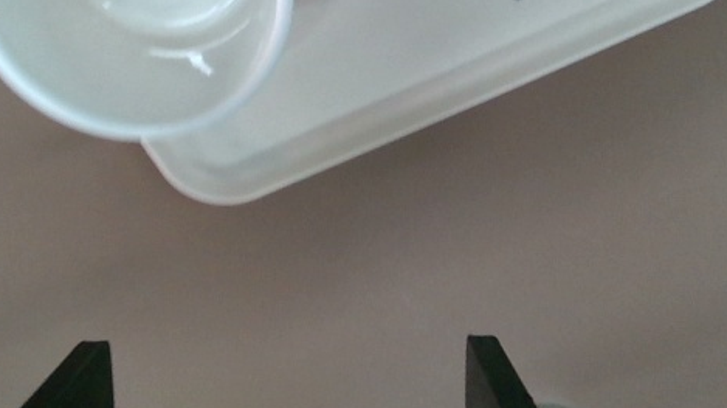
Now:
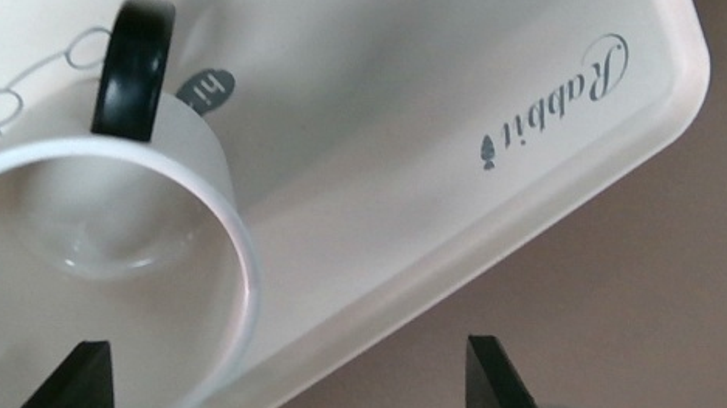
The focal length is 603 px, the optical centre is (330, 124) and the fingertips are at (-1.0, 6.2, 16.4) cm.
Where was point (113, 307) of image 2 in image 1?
[146, 50]
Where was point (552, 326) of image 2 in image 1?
[547, 172]
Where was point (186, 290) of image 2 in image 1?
[215, 44]
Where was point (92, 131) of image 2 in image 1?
out of view
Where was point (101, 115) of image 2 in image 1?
out of view
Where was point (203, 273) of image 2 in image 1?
[234, 31]
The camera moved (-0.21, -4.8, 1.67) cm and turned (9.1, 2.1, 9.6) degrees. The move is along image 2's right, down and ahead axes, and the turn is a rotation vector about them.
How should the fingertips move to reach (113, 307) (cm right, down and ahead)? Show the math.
Same point in image 1: (146, 50)
Lens distortion: small
Corrected for the turn = (146, 50) rotated by (-9.1, -2.1, -9.6) degrees = (120, 179)
Disparity in y = 179 - 307 = -128 px
Pixels from centre = 179 - 124 = 55 px
Depth = (focal length × move down - pixels from centre × move ahead) / disparity = (603 × (-4.8) - 55 × 1.67) / (-128) = (-2894.4 - 91.85) / (-128) = -2986.25 / (-128) = 23.3 cm
Right of the camera = (x - centre x) × depth / focal length = (113 - 330) × 23.3 / 603 = -8.4 cm
Down from the camera = (y - centre y) × depth / focal length = (307 - 124) × 23.3 / 603 = 7.1 cm
From the fingertips = (right, down, depth) - fingertips = (-8.4, 7.1, 23.3) - (-1.0, 6.2, 16.4) = (-7.4, 0.9, 6.9) cm
If I closed now, would that point be between the fingertips? no
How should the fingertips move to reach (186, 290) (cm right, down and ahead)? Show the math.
Same point in image 1: (215, 44)
Lens distortion: small
Corrected for the turn = (215, 44) rotated by (-9.1, -2.1, -9.6) degrees = (189, 162)
Disparity in y = 162 - 290 = -128 px
Pixels from centre = 162 - 124 = 38 px
Depth = (focal length × move down - pixels from centre × move ahead) / disparity = (603 × (-4.8) - 38 × 1.67) / (-128) = (-2894.4 - 63.46) / (-128) = -2957.86 / (-128) = 23.1 cm
Right of the camera = (x - centre x) × depth / focal length = (186 - 330) × 23.1 / 603 = -5.5 cm
Down from the camera = (y - centre y) × depth / focal length = (290 - 124) × 23.1 / 603 = 6.4 cm
From the fingertips = (right, down, depth) - fingertips = (-5.5, 6.4, 23.1) - (-1.0, 6.2, 16.4) = (-4.5, 0.2, 6.7) cm
If I closed now, would that point be between the fingertips? no
